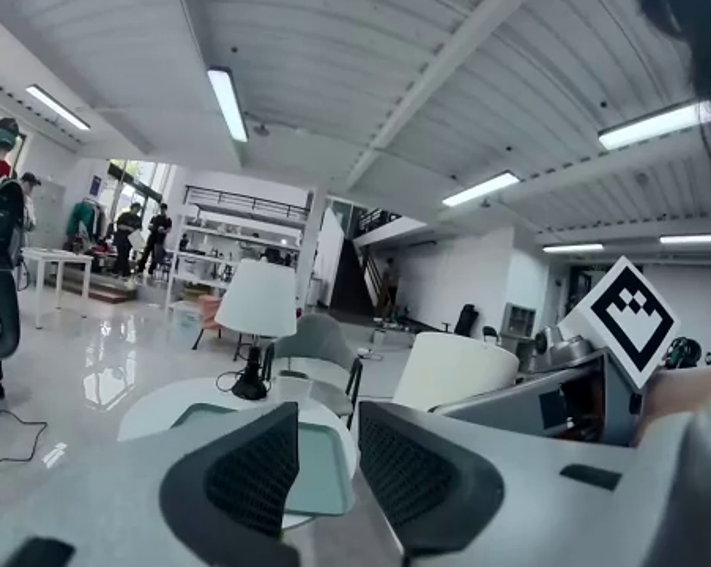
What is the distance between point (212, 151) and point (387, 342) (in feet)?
15.98

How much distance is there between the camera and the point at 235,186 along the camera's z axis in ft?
14.71

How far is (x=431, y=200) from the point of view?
4.37m

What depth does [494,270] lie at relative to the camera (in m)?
4.64

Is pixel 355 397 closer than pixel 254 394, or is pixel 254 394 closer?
pixel 254 394

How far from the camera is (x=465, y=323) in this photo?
4.90m

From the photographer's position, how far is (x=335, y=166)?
369.4 centimetres

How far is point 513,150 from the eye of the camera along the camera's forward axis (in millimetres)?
2384

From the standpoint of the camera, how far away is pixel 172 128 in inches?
101.63

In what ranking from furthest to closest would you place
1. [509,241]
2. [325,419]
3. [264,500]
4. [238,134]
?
[509,241] > [238,134] > [325,419] > [264,500]

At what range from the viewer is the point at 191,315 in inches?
112.61

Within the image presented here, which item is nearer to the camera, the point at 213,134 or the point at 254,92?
the point at 254,92

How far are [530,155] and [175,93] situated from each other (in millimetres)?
4217

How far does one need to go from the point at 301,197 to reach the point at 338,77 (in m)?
3.23

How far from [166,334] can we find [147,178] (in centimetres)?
378.4

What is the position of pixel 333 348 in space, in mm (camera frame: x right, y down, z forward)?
(-128, 392, 1387)

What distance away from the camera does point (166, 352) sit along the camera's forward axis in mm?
1913

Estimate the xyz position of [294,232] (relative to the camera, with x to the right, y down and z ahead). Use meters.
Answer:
(-1.061, -0.904, 4.010)

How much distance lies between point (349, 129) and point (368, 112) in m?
0.43

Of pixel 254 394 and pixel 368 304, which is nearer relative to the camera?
pixel 254 394

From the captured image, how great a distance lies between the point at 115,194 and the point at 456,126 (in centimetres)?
603.5

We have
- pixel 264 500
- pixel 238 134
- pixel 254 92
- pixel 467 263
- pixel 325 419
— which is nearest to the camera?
pixel 264 500

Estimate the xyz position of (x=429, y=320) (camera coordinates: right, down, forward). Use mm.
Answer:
(1793, 885, 5645)
